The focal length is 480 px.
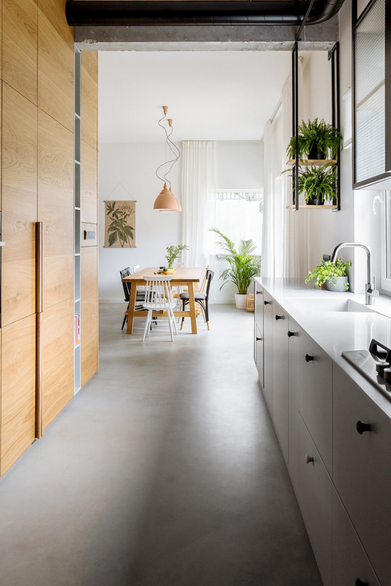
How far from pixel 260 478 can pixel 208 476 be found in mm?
252

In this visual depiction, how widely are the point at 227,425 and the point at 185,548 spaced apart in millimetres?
1244

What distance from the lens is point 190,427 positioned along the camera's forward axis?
2.98 m

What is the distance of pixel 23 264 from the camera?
2.53 m

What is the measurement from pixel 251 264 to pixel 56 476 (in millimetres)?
6554

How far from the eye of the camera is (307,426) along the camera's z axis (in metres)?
1.74

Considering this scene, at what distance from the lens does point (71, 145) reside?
11.1 ft

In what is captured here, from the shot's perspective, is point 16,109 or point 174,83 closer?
point 16,109

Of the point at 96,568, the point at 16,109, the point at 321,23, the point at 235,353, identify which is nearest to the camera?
the point at 96,568

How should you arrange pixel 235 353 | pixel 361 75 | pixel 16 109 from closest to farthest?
1. pixel 361 75
2. pixel 16 109
3. pixel 235 353

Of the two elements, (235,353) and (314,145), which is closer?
(314,145)

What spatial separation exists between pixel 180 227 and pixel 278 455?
6682mm

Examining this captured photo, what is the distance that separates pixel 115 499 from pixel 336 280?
6.25ft

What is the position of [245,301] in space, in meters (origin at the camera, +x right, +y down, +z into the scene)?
(0.87, 0.15, 8.25)

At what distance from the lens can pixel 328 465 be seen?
1407 millimetres

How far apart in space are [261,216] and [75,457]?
694 cm

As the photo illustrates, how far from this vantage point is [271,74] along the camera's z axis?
16.9 feet

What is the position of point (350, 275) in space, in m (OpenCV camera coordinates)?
(1.02, -0.12, 3.15)

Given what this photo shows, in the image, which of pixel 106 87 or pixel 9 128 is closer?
pixel 9 128

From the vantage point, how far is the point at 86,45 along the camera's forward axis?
11.4ft

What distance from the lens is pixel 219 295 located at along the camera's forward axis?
9.00m

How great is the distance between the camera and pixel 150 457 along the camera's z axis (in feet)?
8.43

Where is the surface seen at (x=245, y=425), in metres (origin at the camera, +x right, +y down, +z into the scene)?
(0.31, 0.83, 2.99)
